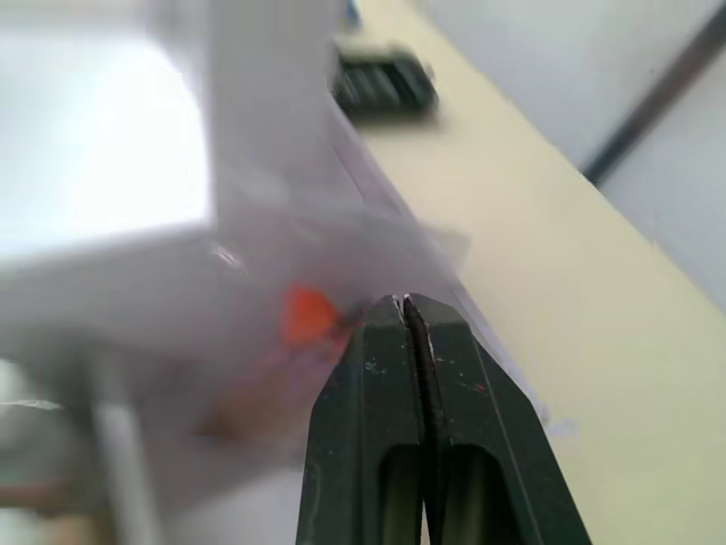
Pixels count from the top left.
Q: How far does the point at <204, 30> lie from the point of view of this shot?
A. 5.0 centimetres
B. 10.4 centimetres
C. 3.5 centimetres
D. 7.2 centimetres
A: B
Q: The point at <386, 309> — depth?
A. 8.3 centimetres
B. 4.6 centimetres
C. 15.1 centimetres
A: A
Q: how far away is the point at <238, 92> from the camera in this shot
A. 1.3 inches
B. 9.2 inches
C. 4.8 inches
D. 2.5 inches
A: C
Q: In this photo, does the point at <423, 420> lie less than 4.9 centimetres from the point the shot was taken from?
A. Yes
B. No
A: B
